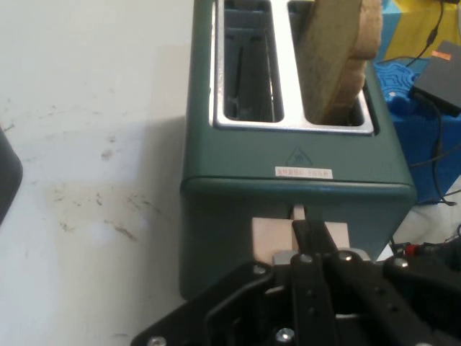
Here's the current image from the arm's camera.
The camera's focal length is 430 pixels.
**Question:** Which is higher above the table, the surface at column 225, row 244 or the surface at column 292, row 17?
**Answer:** surface at column 292, row 17

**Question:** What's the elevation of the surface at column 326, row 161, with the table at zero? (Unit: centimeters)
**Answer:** 15.4

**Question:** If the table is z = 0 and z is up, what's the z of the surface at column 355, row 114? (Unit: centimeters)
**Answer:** 14.9

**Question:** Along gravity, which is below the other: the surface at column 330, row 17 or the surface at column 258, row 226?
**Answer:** surface at column 258, row 226

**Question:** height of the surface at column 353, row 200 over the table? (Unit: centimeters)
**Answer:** 14.6

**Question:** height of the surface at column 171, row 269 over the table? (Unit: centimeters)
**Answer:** 0.0

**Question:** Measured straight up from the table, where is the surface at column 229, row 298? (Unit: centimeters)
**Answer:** 21.3

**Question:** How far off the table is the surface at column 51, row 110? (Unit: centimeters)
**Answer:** 0.0

